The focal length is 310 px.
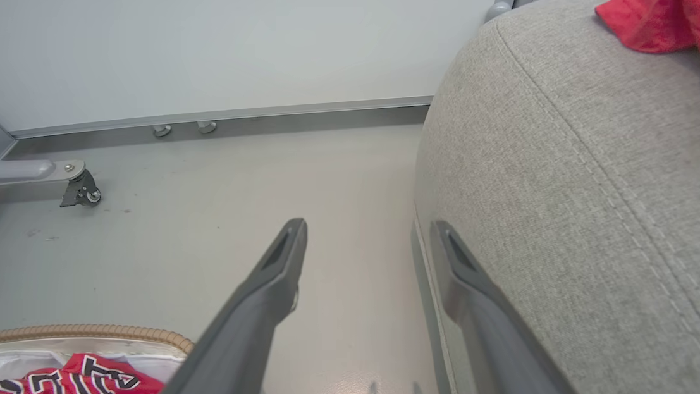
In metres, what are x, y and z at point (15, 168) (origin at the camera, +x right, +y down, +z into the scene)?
(-0.585, -0.050, 0.524)

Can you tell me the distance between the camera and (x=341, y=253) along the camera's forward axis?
0.481 metres

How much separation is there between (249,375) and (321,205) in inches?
18.84

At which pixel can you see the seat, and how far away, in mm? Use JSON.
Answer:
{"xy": [585, 166], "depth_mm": 142}

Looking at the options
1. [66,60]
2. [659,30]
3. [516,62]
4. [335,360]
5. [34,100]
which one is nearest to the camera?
[659,30]

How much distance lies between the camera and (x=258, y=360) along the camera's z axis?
69 mm

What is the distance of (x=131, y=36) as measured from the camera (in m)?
0.490

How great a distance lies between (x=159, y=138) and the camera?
69.4 centimetres

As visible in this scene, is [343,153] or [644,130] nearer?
[644,130]

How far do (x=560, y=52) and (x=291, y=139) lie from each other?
53.8 centimetres

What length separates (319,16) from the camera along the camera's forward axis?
18.87 inches

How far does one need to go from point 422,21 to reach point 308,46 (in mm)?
187

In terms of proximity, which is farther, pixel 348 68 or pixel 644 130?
pixel 348 68

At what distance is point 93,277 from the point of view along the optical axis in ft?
1.599

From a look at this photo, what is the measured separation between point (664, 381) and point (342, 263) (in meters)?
0.396

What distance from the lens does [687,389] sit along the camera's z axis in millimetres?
91

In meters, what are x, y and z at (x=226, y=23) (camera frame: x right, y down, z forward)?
(-0.192, -0.269, 0.483)

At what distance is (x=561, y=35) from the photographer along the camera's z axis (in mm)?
191

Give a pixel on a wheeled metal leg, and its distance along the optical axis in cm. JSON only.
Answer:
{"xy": [47, 172], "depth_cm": 53.3}
